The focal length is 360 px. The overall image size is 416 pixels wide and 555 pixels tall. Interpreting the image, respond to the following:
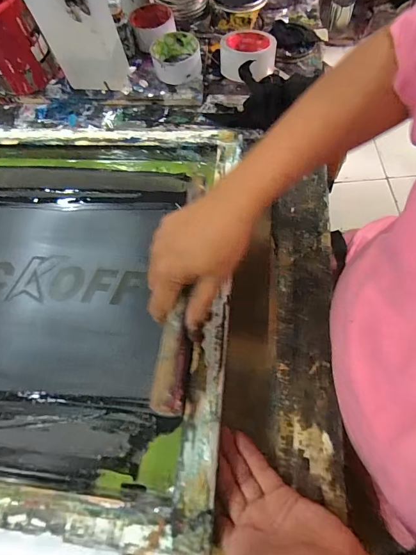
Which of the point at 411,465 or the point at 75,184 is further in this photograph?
the point at 75,184

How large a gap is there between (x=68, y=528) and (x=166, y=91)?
560 mm

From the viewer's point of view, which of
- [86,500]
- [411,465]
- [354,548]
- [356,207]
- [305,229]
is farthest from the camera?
[356,207]

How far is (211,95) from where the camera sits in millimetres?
565

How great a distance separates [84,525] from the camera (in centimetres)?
36.9

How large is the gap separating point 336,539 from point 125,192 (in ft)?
1.433

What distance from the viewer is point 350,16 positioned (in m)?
1.558

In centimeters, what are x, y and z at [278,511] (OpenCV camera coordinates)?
(6.4, 19.6, 37.6)

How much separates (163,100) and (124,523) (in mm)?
542

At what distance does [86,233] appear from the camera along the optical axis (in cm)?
50.1

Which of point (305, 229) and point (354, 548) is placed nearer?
point (354, 548)

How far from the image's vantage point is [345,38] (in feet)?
5.411

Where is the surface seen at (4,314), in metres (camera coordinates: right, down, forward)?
(-0.259, 0.034, 0.484)

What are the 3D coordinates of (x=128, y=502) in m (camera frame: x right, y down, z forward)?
(-0.070, 0.187, 0.375)

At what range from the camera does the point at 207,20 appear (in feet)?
1.963

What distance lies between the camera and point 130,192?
511 mm

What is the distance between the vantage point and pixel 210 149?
18.90 inches

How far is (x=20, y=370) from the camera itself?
45.7 centimetres

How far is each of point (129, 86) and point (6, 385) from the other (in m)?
0.479

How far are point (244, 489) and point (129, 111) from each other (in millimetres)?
542

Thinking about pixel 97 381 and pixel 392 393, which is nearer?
pixel 392 393

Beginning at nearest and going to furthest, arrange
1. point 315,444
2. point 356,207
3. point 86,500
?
point 86,500
point 315,444
point 356,207

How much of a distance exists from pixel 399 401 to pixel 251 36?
57.9 cm
